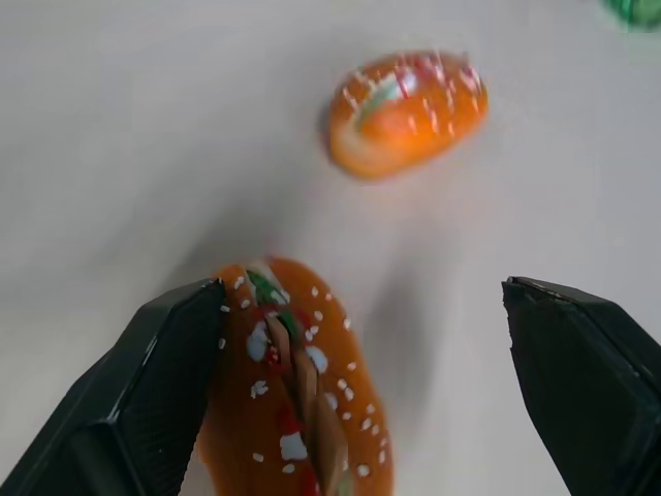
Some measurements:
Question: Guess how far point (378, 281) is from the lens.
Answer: 15.9 cm

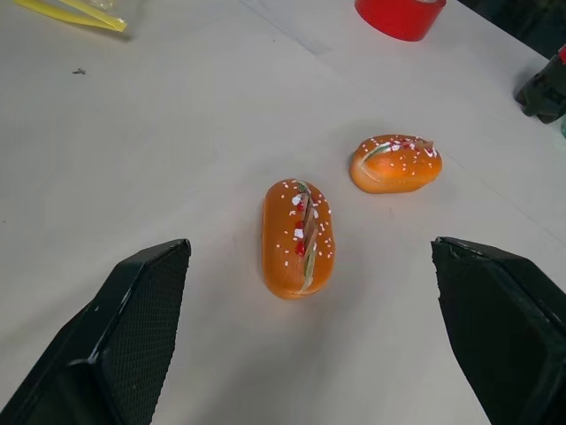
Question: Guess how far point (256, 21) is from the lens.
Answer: 39.4 cm

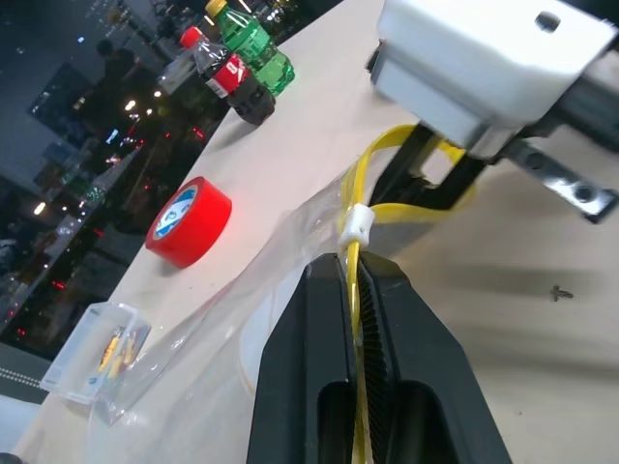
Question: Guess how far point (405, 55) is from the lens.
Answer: 10.3 cm

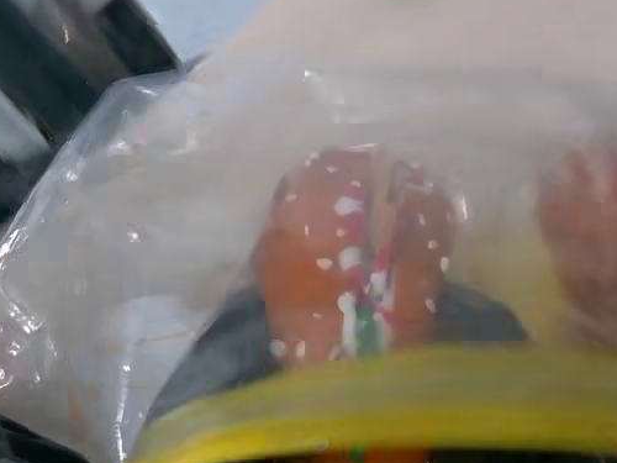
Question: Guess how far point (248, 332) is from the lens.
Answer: 6.0 cm

